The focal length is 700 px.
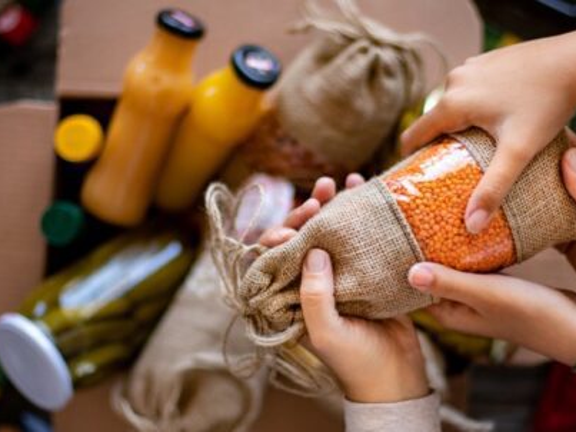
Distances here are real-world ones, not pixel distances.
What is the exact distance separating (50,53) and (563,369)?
2.79 feet

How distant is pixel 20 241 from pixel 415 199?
1.77 feet

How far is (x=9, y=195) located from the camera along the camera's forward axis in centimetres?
81

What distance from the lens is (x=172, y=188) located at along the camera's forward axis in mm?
725

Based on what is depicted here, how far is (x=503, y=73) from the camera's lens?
45 centimetres

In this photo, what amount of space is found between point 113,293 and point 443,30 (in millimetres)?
431

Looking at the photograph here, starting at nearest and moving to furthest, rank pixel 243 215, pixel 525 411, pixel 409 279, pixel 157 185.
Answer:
pixel 409 279 < pixel 243 215 < pixel 157 185 < pixel 525 411

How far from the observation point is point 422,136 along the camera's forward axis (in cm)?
48

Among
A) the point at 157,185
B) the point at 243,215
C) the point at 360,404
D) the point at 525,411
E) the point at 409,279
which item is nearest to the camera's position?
the point at 409,279

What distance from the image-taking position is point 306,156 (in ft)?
2.16

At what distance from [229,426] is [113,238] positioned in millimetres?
245

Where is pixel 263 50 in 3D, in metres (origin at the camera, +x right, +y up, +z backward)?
(-0.02, 0.15, -0.63)

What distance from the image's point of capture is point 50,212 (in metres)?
0.71

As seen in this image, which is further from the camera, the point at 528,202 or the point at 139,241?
the point at 139,241

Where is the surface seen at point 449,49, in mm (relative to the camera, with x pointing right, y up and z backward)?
(166, 172, -717)

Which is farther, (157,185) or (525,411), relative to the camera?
(525,411)

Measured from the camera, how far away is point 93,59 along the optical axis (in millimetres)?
747

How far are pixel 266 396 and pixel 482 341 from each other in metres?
0.23

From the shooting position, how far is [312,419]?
72 centimetres

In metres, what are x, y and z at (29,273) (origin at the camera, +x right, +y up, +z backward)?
(-0.30, -0.07, -0.81)

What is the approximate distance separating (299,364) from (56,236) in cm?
30

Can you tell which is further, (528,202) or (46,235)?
(46,235)

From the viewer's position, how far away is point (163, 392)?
2.14 feet
